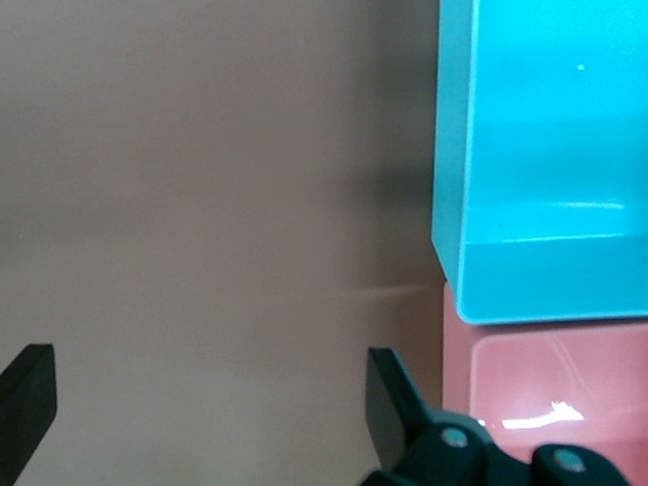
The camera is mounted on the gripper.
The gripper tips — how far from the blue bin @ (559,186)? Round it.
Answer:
About 0.39 metres
